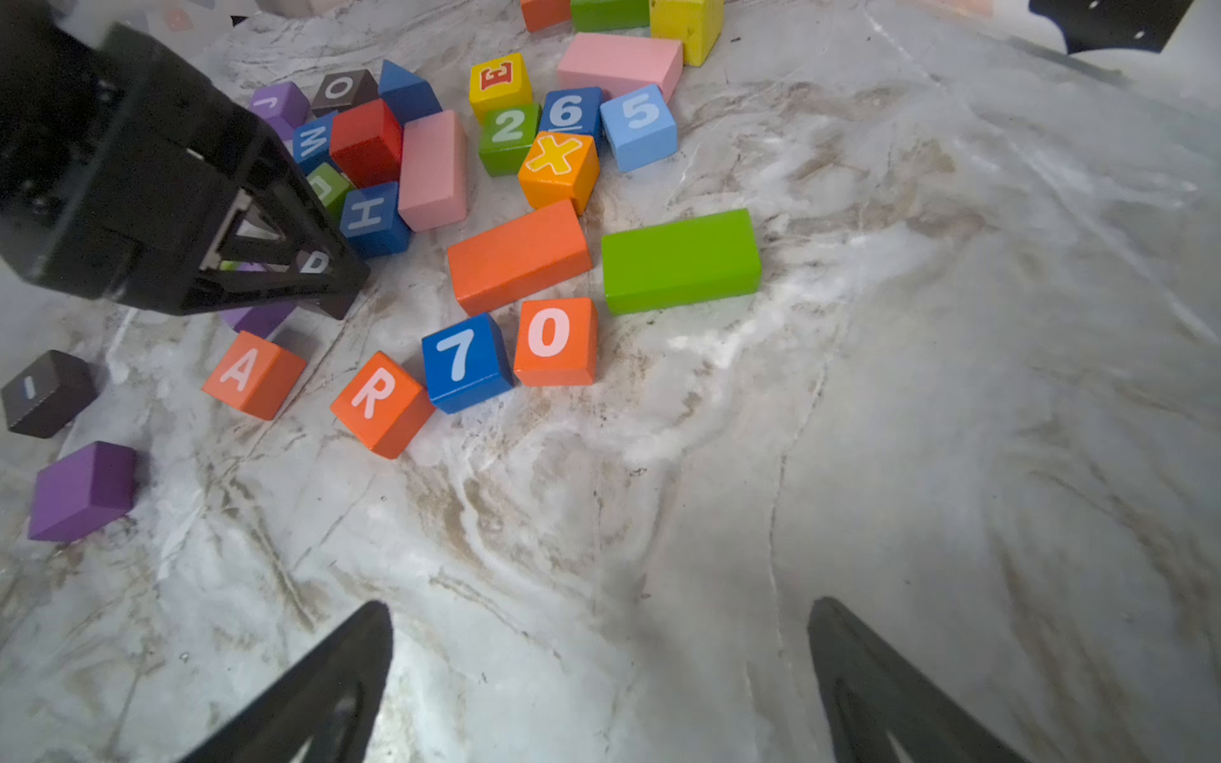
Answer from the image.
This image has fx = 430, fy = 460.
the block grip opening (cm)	3
